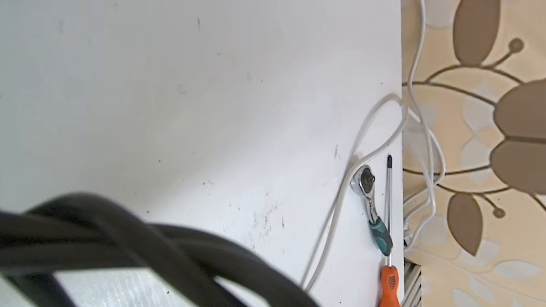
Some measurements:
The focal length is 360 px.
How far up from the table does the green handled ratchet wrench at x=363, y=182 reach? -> The green handled ratchet wrench at x=363, y=182 rises 1.7 cm from the table.
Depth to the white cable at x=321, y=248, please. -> From the viewpoint of this photo, the white cable at x=321, y=248 is 36.2 cm away.
